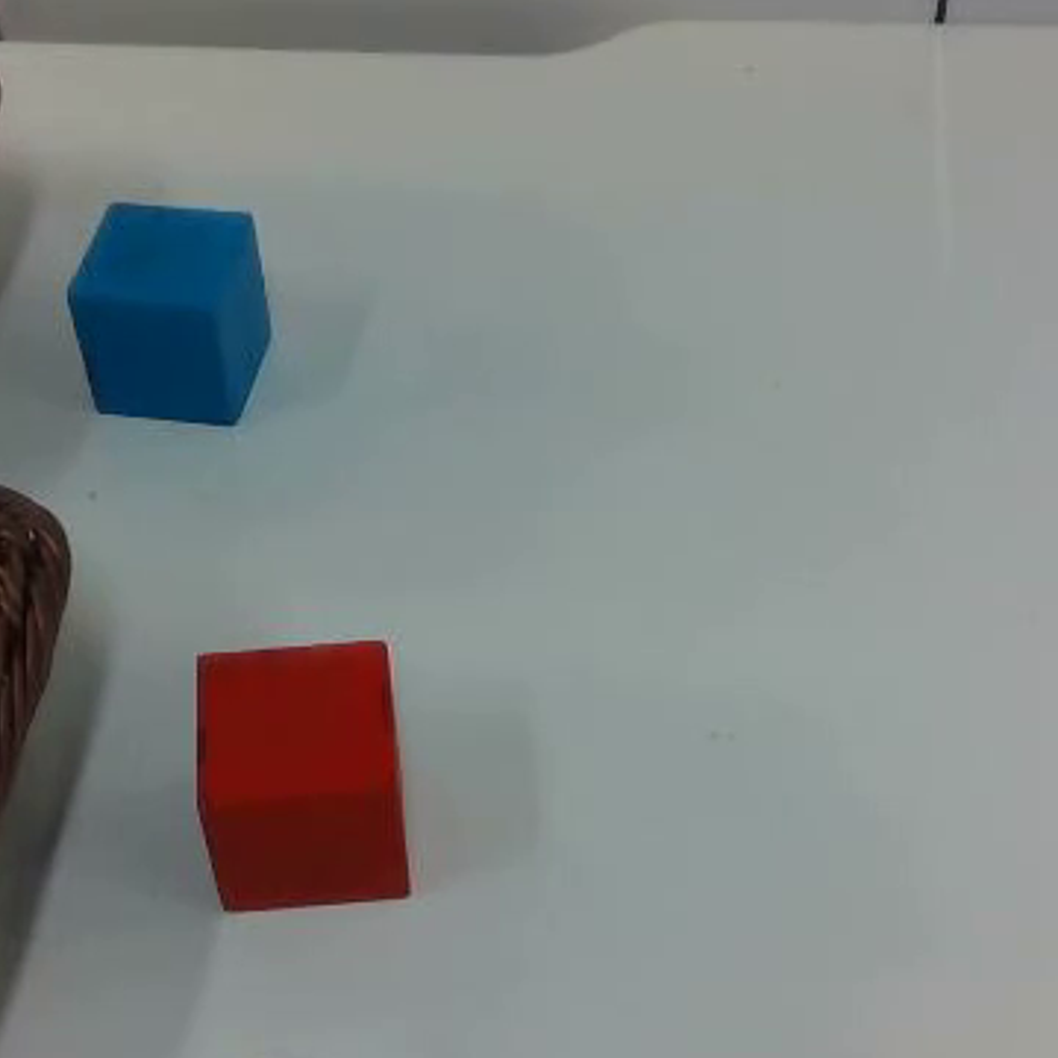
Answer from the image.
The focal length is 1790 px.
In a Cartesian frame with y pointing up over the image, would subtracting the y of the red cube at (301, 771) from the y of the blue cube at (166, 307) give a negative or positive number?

positive

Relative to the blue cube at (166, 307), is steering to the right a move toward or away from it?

away from

